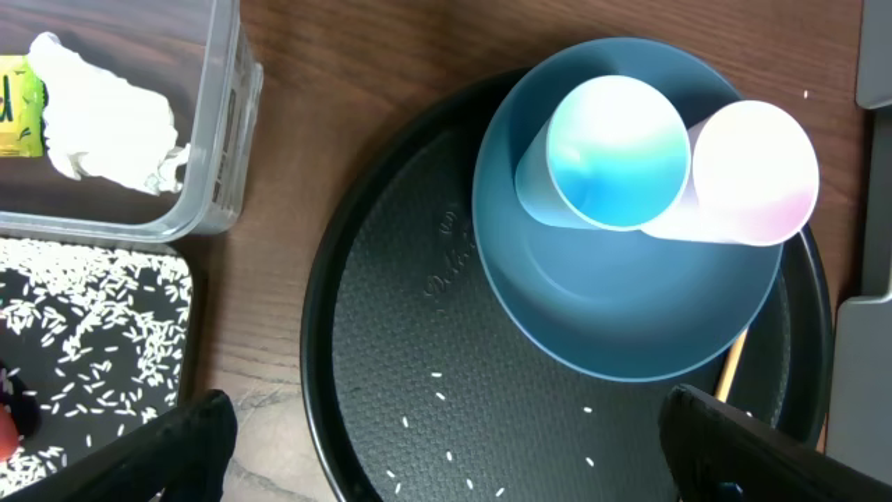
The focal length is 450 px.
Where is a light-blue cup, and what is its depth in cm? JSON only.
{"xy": [605, 161], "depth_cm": 26.7}
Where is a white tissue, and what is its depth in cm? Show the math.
Position in the image: (109, 133)
Edge pixels: (71, 177), (126, 81)
Size in pixels = sqrt((126 - 71)**2 + (177 - 81)**2) = 111 px
Real size ~ 5.9 cm
Depth = focal length * real size / size in pixels = 450 * 5.9 / 111 = 23.9 cm
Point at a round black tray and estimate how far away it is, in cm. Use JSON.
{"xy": [407, 321], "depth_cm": 28.2}
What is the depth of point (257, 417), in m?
0.267
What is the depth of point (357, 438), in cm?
27.3
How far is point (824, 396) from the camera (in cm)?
31.5
